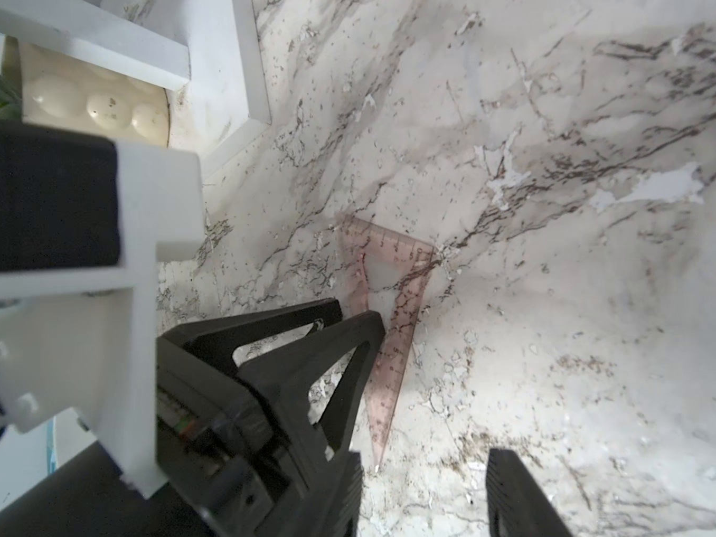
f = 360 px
depth from camera for the spot at 196,60
Measure in centimetres. No need to be exact. Write numbers in words.
Twenty-nine centimetres.
depth from camera for the spot at 368,425
Measure in centimetres. No need to be exact. Write numbers in words.
Twenty centimetres.
depth from camera for the spot at 132,200
Measure in centimetres. No need to be exact. Write numbers in words.
Ten centimetres.
depth from camera for the spot at 22,205
Measure in centimetres. No need to be exact. Write numbers in words.
Nine centimetres.
depth from camera for the spot at 277,523
Measure in centimetres. No need to be exact. Write numbers in words.
Twelve centimetres.
